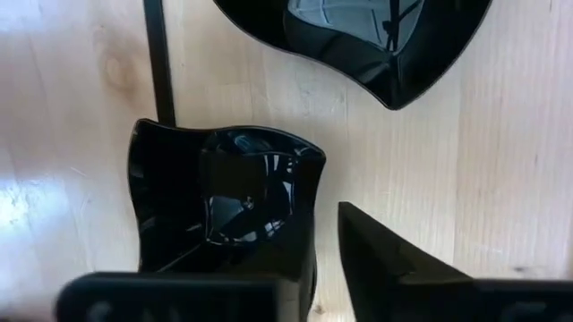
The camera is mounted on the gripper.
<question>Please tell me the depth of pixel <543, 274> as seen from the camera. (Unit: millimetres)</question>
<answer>The depth is 127 millimetres.</answer>
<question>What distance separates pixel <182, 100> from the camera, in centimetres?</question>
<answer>It's 15.2 centimetres away.</answer>
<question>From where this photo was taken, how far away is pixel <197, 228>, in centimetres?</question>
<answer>About 14.0 centimetres from the camera.</answer>
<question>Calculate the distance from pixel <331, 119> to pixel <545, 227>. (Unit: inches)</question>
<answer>Around 4.0 inches, point to point.</answer>
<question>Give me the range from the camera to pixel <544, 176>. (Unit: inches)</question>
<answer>4.7 inches or so.</answer>
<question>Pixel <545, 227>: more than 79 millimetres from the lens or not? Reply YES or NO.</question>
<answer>YES</answer>
